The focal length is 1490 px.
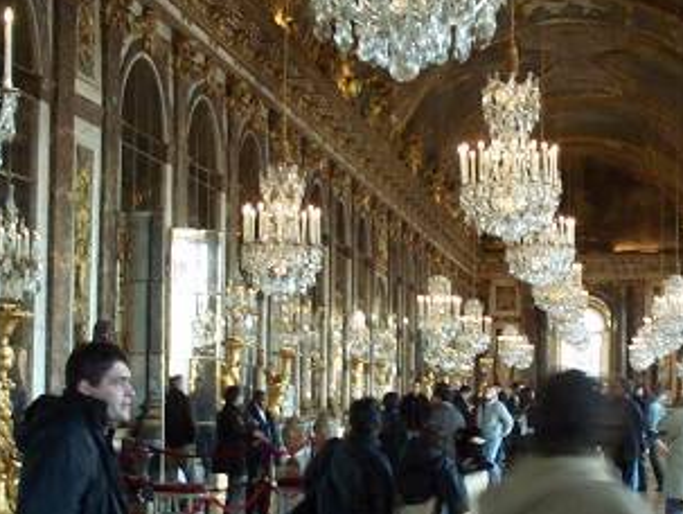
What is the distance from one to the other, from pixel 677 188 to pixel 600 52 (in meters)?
13.9

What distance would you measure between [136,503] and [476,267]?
38.3 m

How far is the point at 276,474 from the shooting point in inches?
695

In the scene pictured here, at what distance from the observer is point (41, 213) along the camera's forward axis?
45.5 feet

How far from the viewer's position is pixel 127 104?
1646cm

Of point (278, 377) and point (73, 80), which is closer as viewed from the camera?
point (73, 80)

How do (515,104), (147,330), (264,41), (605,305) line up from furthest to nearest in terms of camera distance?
(605,305) → (264,41) → (147,330) → (515,104)

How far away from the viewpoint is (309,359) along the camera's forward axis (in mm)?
24544

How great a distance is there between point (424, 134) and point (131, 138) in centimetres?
2390

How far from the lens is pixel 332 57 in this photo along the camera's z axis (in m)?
26.5

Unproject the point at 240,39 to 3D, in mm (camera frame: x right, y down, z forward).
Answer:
(-1384, -2984, 20706)

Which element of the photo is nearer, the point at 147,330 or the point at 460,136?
the point at 147,330

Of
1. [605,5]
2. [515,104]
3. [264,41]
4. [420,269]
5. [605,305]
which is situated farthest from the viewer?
[605,305]

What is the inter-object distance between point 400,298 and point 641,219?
18.5 meters

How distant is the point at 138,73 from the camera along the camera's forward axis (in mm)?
16858

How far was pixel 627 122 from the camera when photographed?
44.5 metres

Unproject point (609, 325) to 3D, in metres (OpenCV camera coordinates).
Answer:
(9.53, 2.44, 52.33)

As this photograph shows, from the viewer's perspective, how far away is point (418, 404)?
10.9 meters

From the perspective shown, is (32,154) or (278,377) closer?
(32,154)

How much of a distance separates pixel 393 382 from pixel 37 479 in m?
28.6

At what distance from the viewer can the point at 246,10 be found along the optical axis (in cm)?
2035

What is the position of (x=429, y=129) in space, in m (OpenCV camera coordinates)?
(2.38, -3.43, 40.18)

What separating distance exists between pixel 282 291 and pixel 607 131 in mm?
32248
